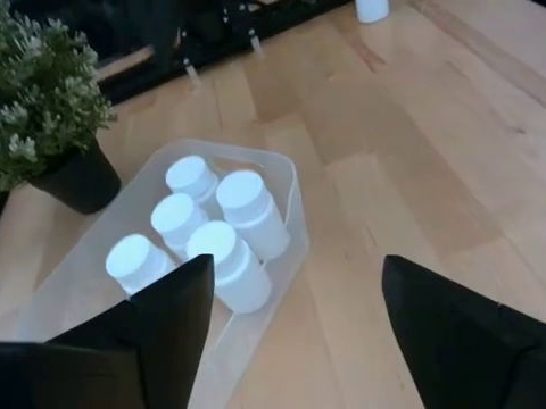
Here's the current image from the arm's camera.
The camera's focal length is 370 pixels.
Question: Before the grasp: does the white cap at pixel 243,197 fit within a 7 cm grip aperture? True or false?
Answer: True

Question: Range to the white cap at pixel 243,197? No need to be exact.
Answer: 26 cm

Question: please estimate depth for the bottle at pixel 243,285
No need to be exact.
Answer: 25 cm

